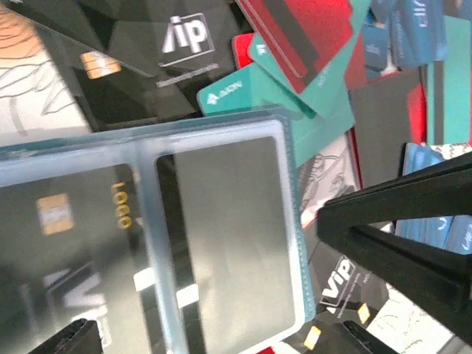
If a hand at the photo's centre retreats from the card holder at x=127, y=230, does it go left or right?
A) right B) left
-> A) right
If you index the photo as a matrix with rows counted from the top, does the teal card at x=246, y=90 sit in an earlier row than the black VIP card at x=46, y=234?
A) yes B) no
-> A) yes
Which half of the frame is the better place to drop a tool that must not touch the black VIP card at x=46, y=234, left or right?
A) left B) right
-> B) right
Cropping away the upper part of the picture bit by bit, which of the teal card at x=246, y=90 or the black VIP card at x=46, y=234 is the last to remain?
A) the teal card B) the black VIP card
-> B) the black VIP card
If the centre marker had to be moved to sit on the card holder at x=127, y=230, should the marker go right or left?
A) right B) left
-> B) left
